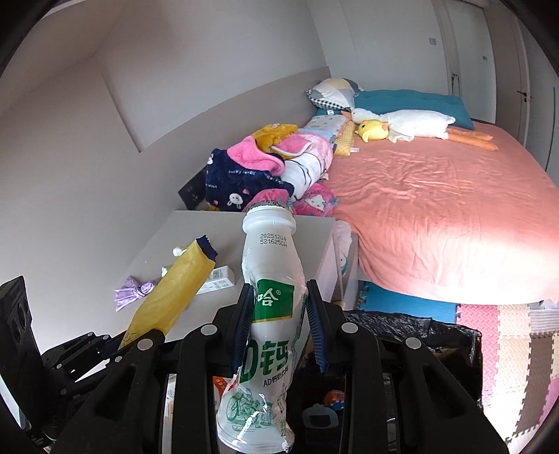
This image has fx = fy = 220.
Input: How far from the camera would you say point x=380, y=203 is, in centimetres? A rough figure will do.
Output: ~78 centimetres.
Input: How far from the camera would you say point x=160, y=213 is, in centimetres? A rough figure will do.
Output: ~58 centimetres.
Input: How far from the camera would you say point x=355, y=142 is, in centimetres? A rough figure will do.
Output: ~121 centimetres.
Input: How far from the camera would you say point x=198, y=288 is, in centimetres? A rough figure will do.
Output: ~16 centimetres.
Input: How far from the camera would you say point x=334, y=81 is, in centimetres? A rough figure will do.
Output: ~147 centimetres.
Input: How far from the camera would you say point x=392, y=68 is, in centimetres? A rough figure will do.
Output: ~172 centimetres.
